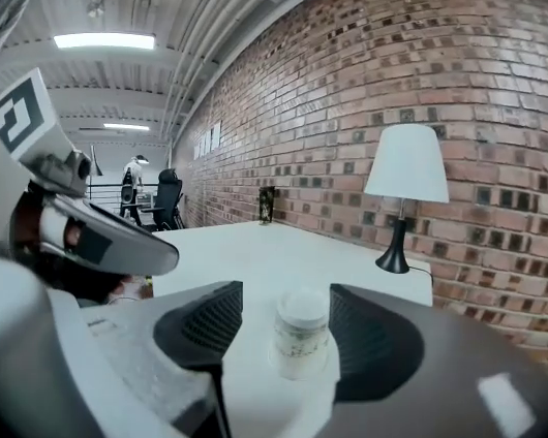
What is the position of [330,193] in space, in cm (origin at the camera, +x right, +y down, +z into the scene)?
(23.5, -10.5, 61.6)

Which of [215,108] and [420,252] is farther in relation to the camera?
[215,108]

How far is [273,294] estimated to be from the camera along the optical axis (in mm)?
294

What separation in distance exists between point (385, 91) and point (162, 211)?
205.5cm

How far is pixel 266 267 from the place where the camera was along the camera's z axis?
15.81 inches

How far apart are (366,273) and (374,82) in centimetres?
68.3

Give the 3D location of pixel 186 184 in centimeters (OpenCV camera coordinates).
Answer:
(-178.4, -67.8, 291.7)

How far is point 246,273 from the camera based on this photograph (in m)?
0.368

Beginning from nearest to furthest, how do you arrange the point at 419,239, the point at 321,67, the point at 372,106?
the point at 419,239, the point at 372,106, the point at 321,67

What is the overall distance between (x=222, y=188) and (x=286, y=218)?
0.894 m

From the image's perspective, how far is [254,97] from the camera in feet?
3.206

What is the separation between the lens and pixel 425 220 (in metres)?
0.359

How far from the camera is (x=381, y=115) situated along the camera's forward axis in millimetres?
411

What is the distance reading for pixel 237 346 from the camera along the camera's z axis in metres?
0.180

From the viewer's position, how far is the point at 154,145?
12.218ft

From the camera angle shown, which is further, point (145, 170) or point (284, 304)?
point (145, 170)

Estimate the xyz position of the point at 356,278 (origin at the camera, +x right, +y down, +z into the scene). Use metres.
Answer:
(0.198, 0.148, 0.340)

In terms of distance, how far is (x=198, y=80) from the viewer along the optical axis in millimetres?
1966

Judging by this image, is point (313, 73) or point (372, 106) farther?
point (313, 73)

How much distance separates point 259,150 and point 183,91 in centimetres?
255.3

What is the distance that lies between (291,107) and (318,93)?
0.615 ft

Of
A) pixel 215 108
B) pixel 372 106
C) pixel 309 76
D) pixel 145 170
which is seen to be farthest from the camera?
pixel 145 170

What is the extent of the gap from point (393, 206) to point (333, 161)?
0.295m
